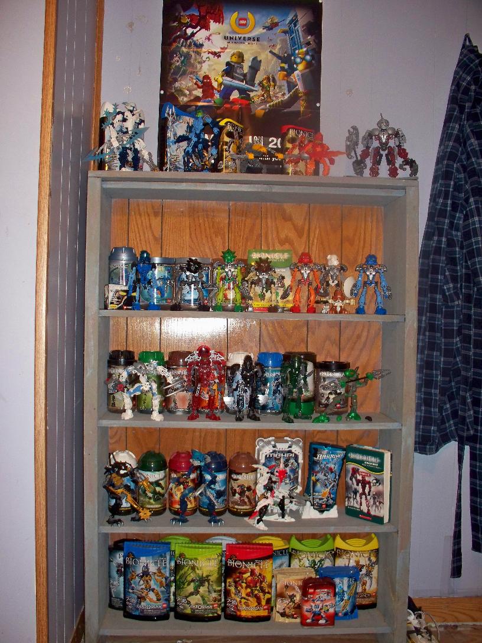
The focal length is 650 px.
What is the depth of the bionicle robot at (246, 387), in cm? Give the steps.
Edges: (246, 353), (241, 421)
Real size ≈ 18.9 cm
Apparent size = √((246 − 241)² + (421 − 353)²) = 68 px
Depth = focal length × real size ÷ apparent size = 650 × 18.9 ÷ 68 = 180.7 cm
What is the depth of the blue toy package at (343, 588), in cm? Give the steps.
Edges: (339, 565), (339, 620)
Real size ≈ 15.7 cm
Apparent size = 620 − 565 = 55 px
Depth = focal length × real size ÷ apparent size = 650 × 15.7 ÷ 55 = 185.5 cm
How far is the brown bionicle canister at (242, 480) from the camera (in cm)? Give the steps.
Edges: (243, 452), (241, 516)
Real size ≈ 18.8 cm
Apparent size = √((243 − 241)² + (516 − 452)²) = 64 px
Depth = focal length × real size ÷ apparent size = 650 × 18.8 ÷ 64 = 190.9 cm
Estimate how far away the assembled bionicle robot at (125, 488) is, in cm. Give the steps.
Edges: (125, 451), (133, 521)
Real size ≈ 19.5 cm
Apparent size = √((133 − 125)² + (521 − 451)²) = 70 px
Depth = focal length × real size ÷ apparent size = 650 × 19.5 ÷ 70 = 181.1 cm
